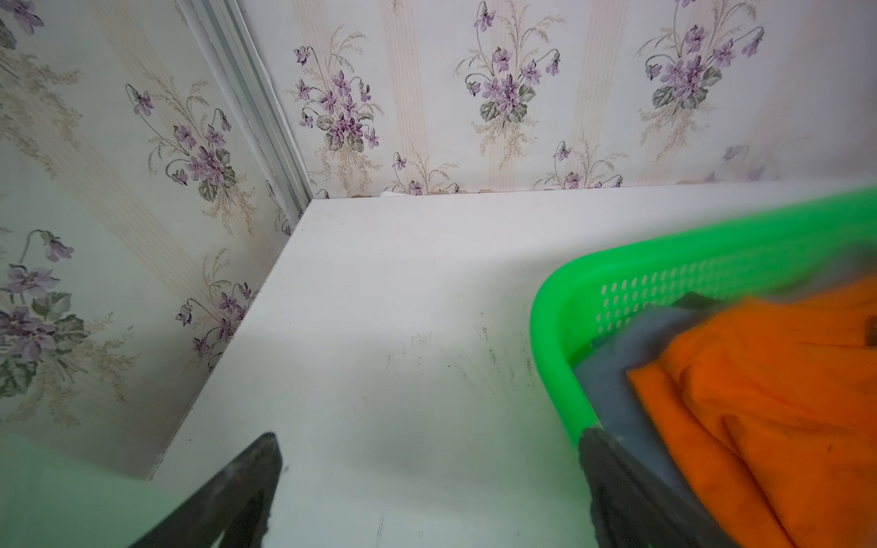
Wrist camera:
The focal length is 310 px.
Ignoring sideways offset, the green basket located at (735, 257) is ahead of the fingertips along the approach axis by 13.2cm.
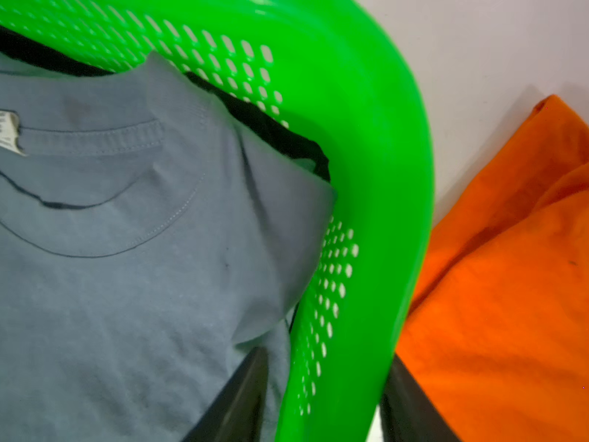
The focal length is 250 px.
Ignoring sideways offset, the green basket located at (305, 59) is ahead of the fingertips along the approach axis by 3.5cm.
